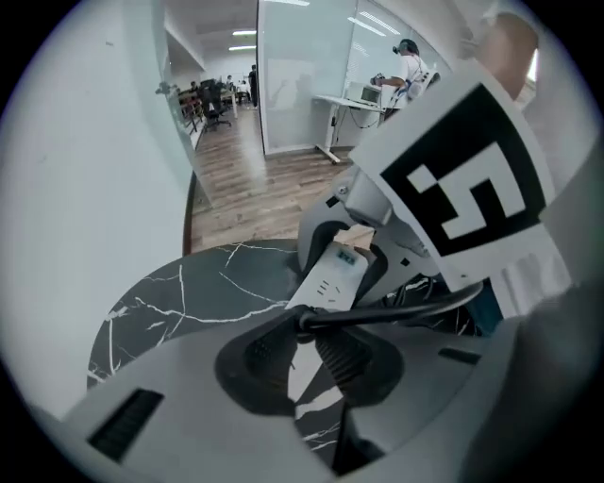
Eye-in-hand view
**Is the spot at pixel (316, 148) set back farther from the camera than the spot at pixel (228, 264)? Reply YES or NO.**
YES

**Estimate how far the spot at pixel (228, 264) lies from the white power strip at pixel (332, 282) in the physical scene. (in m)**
0.14

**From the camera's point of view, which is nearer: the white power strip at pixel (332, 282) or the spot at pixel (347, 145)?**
white power strip at pixel (332, 282)

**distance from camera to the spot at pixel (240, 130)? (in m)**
2.24

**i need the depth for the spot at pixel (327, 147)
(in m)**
1.89

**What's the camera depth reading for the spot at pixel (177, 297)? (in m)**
0.15

